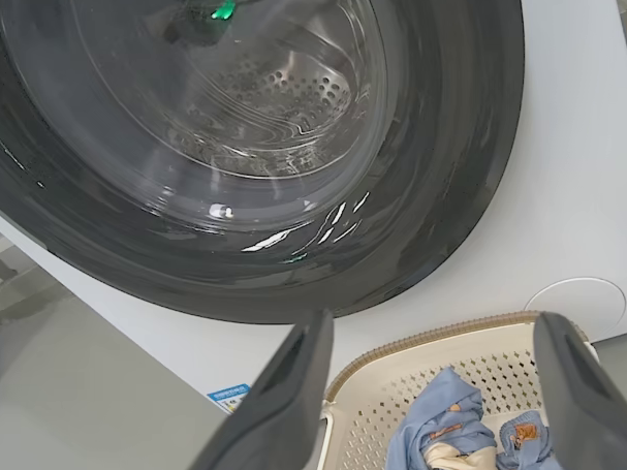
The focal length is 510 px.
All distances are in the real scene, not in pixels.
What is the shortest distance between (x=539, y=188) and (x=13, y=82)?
429 millimetres

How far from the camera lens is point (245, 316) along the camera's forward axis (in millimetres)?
524

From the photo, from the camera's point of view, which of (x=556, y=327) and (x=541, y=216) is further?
(x=541, y=216)

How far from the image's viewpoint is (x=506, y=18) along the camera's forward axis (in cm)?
29.9

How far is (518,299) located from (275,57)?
31.7 centimetres

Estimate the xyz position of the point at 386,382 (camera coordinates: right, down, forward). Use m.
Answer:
(0.079, 0.160, 0.552)

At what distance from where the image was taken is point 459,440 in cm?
42.1

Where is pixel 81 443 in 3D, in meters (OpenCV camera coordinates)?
(-0.414, 0.380, 1.018)

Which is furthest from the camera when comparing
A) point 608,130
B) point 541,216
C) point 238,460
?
point 541,216

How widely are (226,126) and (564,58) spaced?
29.2 centimetres

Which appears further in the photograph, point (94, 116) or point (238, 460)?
point (94, 116)

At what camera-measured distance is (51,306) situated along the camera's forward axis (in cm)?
171.8

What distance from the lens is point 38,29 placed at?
0.44 meters

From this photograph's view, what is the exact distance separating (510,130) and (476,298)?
20.9 cm

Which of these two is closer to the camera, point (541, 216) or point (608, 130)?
point (608, 130)

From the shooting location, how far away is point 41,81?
1.497 feet

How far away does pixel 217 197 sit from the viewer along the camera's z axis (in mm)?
511

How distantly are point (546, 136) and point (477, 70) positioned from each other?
102 mm

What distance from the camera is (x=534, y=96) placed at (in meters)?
0.36

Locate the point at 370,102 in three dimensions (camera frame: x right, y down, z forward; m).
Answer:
(0.047, -0.108, 0.420)

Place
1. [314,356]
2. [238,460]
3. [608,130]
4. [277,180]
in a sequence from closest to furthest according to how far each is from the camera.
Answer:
[238,460], [314,356], [608,130], [277,180]

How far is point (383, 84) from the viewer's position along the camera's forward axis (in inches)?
15.60

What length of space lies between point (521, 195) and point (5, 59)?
16.50 inches
